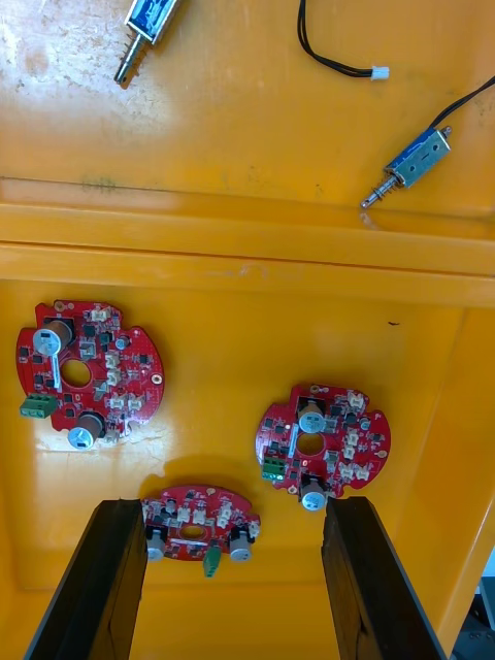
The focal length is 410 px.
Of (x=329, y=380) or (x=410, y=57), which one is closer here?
(x=410, y=57)

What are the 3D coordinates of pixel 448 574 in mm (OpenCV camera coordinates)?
(142, 172, 270)

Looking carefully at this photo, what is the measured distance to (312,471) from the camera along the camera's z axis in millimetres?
286

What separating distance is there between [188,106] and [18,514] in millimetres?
297

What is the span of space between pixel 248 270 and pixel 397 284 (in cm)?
6.8

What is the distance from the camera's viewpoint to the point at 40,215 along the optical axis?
0.516 feet

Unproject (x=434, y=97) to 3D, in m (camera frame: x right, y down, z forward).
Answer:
(0.105, -0.119, 0.214)

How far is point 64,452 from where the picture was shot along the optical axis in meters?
0.276

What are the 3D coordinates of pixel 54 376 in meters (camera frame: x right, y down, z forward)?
(-0.112, 0.035, 0.246)

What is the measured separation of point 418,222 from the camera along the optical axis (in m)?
0.216

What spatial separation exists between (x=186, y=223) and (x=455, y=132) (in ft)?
0.542

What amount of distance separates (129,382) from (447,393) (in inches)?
8.36

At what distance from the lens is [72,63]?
0.194 metres

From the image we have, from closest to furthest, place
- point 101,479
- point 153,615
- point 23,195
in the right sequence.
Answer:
point 23,195
point 101,479
point 153,615

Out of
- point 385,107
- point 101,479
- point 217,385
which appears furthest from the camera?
point 101,479

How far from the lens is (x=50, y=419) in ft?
0.872

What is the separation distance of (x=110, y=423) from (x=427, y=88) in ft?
0.869

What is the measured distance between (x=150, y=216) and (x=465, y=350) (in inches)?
8.59

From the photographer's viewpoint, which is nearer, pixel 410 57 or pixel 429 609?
pixel 410 57

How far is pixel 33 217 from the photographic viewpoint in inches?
6.19

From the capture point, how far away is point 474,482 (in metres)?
0.249

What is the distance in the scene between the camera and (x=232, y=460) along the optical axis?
28.9 cm

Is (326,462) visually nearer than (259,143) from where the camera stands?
No
